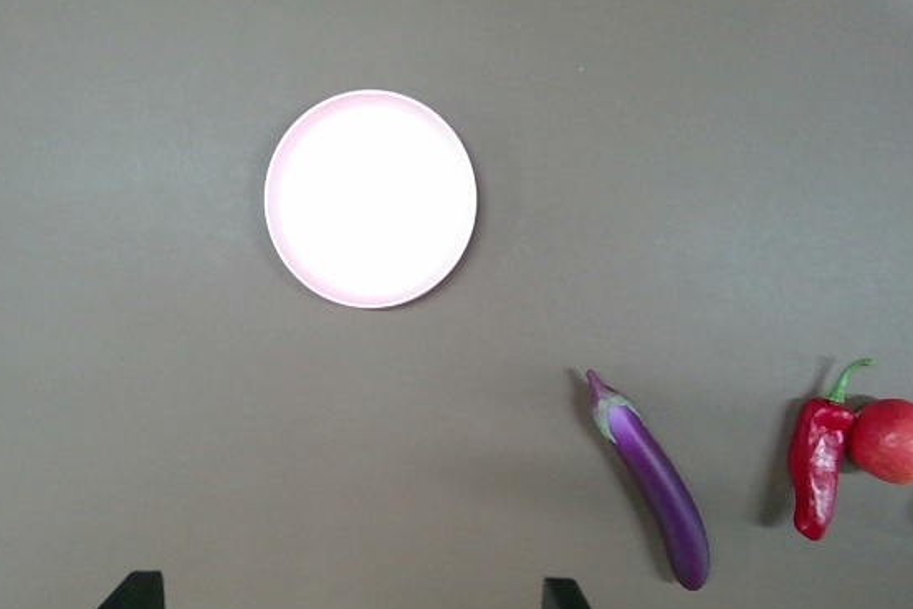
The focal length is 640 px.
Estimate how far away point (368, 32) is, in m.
0.597
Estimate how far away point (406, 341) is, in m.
0.641
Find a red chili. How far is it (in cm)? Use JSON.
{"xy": [819, 465], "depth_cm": 60.8}
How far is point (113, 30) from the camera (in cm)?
60.6
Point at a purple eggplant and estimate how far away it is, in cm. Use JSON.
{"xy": [657, 492], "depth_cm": 62.2}
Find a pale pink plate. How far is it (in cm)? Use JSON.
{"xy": [371, 199], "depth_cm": 61.4}
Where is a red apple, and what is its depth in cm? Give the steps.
Position in the image: (889, 441)
Opposite edges: (883, 399), (883, 479)
Apparent size = 479 - 399 = 80 px
True size ~ 7.4 cm
Distance = focal length * true size / apparent size = 640 * 7.4 / 80 = 59.2 cm
